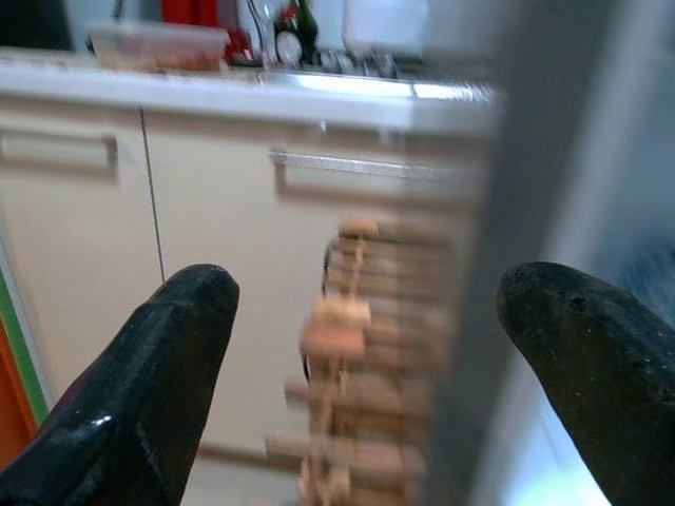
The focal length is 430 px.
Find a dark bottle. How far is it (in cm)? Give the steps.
Position in the image: (296, 31)
Endpoints: (274, 32), (317, 32)
Apparent size = 317 - 274 = 43 px
Physical size ≈ 9.7 cm
Distance = focal length · physical size / apparent size = 430 · 9.7 / 43 = 97.0 cm
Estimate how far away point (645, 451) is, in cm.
6.3
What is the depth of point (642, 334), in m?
0.065
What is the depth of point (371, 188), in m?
0.590
